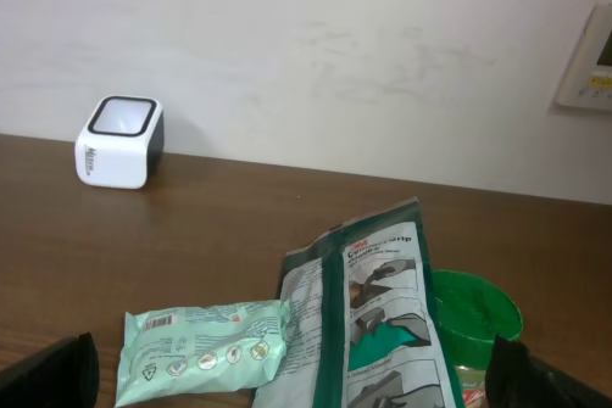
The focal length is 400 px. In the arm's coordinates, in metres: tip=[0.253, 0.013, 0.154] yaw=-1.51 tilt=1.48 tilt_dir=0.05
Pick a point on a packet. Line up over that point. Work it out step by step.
Packet: at (198, 348)
Going straight down, the gripper lands: below the image
Gap right in the image: about -0.047 m
Gap up in the image: about 0.122 m
Image right, in the arm's axes = (cos(yaw), sin(yaw)) = (cos(-1.51), sin(-1.51)) = (0.061, -0.998)
Image up, in the arm's axes = (-sin(yaw), cos(yaw)) = (0.998, 0.061)
Move = gap right * image right + gap up * image up = -0.047 * (0.061, -0.998) + 0.122 * (0.998, 0.061) = (0.119, 0.054) m
Target = tip + move = (0.253, 0.013) + (0.119, 0.054) = (0.372, 0.067) m
Distance to move = sqrt(0.119^2 + 0.054^2) = 0.131 m
Lined up before the move (within 0.02 m)? 0.131 >= 0.02, so no
